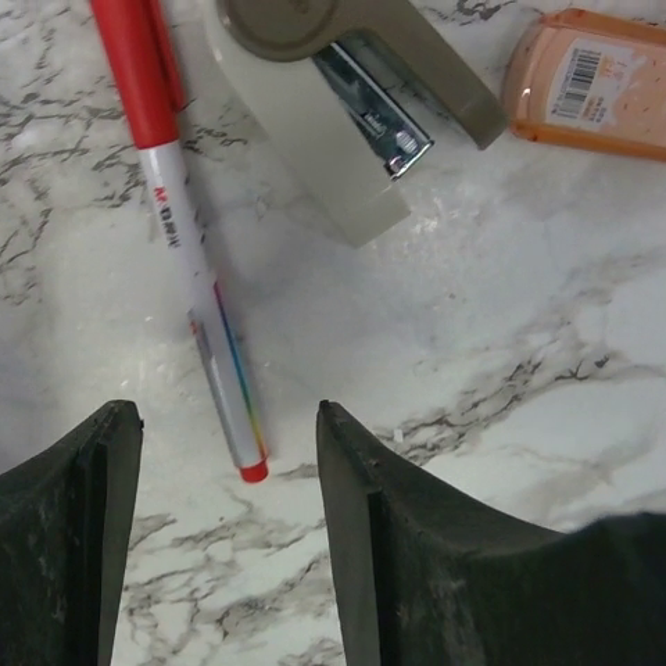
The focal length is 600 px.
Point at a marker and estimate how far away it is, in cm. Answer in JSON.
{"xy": [139, 65], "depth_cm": 13.1}
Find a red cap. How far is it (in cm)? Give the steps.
Pixel: (147, 100)
Opposite edges: (114, 76), (174, 57)
Apparent size = √((174 - 114)² + (76 - 57)²) = 63 px
Physical size ≈ 1.4 cm
Distance from the camera = focal length × physical size / apparent size = 600 × 1.4 / 63 = 13.3 cm
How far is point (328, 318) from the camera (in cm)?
16.6
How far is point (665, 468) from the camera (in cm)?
18.2
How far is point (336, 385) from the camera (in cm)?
17.5
